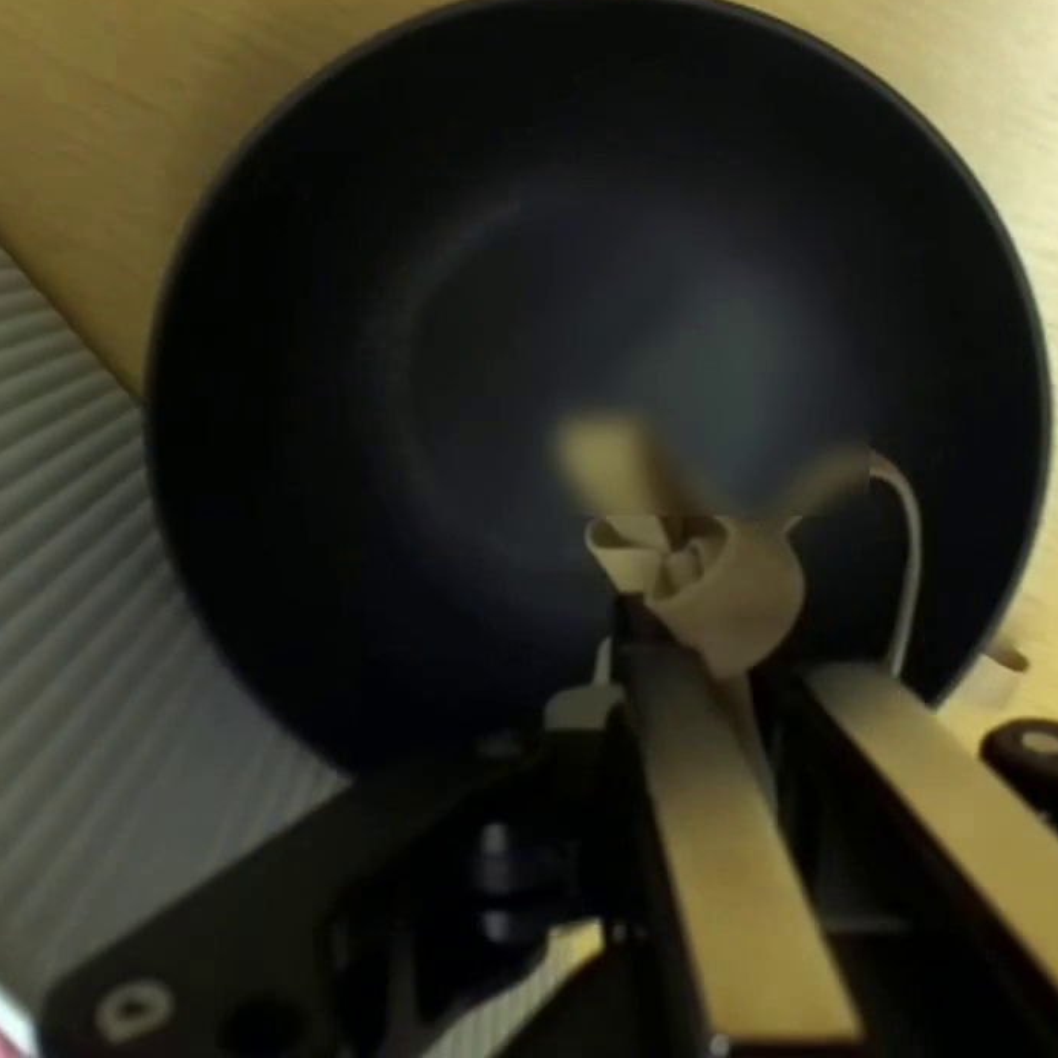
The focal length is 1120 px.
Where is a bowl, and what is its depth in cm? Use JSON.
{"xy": [363, 233], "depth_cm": 25.2}
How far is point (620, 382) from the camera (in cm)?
27.3
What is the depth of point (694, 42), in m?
0.197
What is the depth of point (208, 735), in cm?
23.2
